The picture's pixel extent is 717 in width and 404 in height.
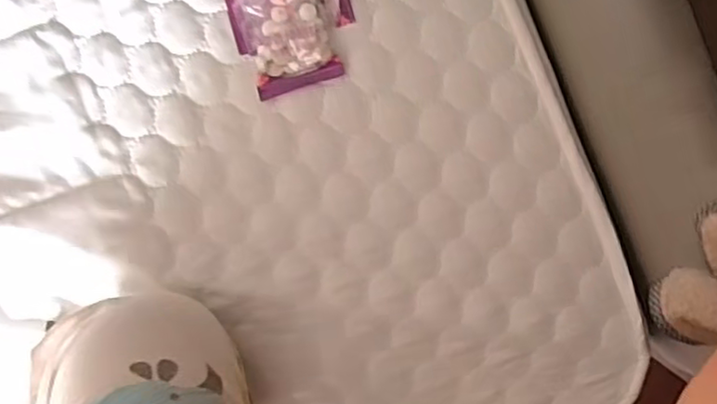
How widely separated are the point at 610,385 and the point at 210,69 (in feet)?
1.343

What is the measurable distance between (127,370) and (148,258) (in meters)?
0.124

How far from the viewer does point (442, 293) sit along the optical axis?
21.06 inches

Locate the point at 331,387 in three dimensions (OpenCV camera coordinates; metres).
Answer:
(-0.020, 0.151, 0.548)

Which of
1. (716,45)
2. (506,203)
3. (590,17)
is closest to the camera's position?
(716,45)

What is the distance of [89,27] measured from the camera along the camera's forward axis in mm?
565

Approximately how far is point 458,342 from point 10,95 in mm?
396

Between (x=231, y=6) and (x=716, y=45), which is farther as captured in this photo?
(x=231, y=6)

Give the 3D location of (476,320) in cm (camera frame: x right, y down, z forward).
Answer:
(9.7, 9.7, 53.2)

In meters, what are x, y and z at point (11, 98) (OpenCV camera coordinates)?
(-0.260, -0.078, 0.566)

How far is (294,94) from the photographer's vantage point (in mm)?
545

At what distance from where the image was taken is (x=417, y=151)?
0.533m

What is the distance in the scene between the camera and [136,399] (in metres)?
0.426

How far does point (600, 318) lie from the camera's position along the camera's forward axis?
20.58 inches

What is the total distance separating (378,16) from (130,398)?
1.072 ft

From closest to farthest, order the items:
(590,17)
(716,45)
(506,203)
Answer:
(716,45) → (590,17) → (506,203)

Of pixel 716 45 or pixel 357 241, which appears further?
pixel 357 241

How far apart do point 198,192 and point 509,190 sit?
247 millimetres

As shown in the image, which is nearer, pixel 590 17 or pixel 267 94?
pixel 590 17

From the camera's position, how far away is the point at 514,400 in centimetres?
52.7

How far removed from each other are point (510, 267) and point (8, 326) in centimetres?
39.7

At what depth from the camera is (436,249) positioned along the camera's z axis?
0.534 m

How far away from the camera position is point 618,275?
522 millimetres
